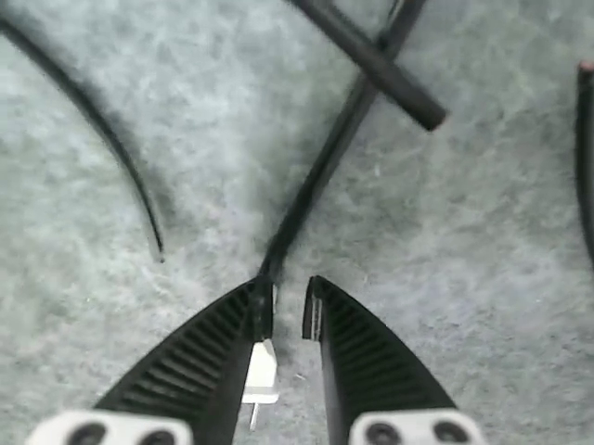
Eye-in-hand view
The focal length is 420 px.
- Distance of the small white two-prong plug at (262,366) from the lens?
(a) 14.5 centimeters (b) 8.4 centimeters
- (a) 14.5 centimeters
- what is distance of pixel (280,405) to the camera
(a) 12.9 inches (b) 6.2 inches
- (b) 6.2 inches
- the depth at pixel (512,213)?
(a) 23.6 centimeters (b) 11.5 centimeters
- (b) 11.5 centimeters
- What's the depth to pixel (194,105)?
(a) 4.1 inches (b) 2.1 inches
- (a) 4.1 inches
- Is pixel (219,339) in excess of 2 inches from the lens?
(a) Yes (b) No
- (a) Yes
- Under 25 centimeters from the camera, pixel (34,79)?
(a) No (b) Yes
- (b) Yes
